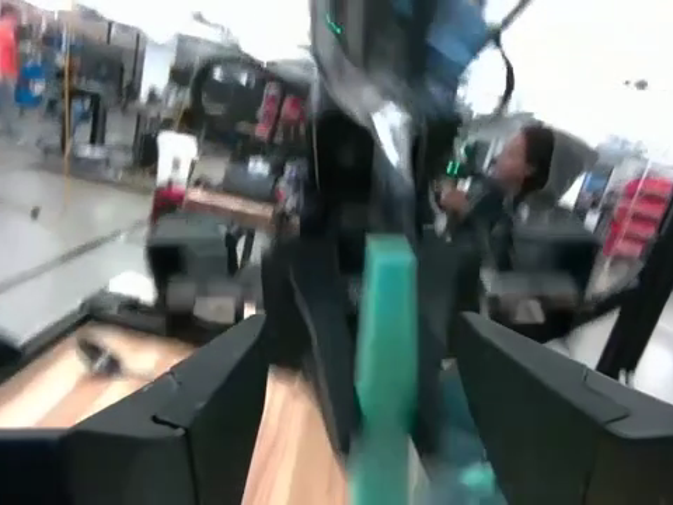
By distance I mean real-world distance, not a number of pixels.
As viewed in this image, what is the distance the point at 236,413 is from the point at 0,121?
18.526 feet

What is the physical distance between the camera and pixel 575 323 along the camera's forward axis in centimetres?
20.2

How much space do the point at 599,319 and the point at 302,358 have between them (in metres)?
0.552

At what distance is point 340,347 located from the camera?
0.481 feet

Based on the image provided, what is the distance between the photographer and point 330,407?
133 millimetres

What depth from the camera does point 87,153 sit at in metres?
4.668

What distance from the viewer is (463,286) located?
0.576 feet

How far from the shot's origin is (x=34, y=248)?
2.920 m

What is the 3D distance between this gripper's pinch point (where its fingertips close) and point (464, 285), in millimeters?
79

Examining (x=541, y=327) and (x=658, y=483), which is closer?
(x=658, y=483)

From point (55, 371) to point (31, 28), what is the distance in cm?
514.6

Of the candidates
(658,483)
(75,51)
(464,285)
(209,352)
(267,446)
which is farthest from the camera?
(75,51)

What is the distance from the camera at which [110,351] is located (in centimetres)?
57.3

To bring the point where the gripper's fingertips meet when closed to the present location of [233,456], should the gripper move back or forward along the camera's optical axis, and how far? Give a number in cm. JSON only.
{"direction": "back", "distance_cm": 3.3}

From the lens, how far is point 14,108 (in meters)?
4.433

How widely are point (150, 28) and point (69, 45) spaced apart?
2.662 ft

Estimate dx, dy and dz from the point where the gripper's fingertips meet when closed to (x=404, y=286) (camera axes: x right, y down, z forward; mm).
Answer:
(10, -11, 6)

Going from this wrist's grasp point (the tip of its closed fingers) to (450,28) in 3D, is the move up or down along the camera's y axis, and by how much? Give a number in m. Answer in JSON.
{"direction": "up", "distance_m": 0.086}

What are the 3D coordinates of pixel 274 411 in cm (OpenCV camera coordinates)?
(-7.5, 19.1, 54.2)

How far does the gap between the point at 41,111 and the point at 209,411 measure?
18.204ft

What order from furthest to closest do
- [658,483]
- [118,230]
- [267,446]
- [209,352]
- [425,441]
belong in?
[118,230] > [267,446] > [425,441] > [209,352] > [658,483]

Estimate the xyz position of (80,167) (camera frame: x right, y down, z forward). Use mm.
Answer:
(-2698, -894, 4696)

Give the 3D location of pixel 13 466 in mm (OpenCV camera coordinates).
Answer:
(-25, 17, 34)

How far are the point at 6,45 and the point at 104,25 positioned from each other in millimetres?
927

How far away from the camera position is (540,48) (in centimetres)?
440.6

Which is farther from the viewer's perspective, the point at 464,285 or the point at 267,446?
the point at 267,446

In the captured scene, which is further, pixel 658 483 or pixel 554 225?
pixel 554 225
